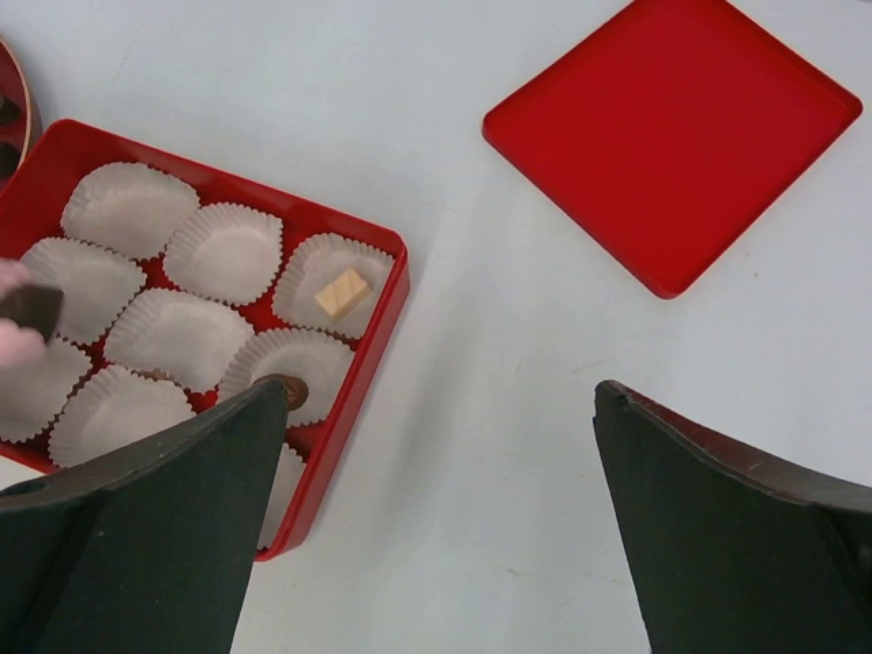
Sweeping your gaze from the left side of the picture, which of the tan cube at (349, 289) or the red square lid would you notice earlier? the tan cube
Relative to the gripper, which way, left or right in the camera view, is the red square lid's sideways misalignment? right
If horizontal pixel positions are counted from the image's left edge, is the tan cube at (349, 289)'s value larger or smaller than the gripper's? smaller
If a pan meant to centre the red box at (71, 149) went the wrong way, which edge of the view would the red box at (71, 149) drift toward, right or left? left
